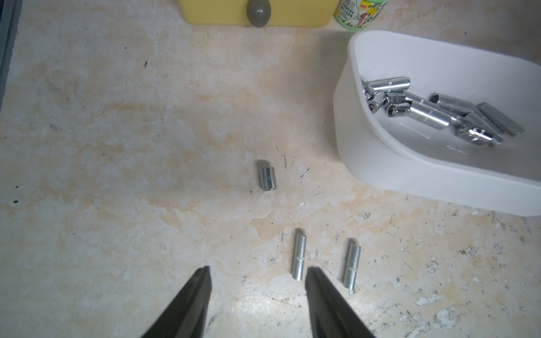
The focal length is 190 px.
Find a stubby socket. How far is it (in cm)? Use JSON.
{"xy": [268, 178], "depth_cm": 22.0}
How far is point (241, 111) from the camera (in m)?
0.242
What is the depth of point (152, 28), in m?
0.251
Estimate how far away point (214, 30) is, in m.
0.254
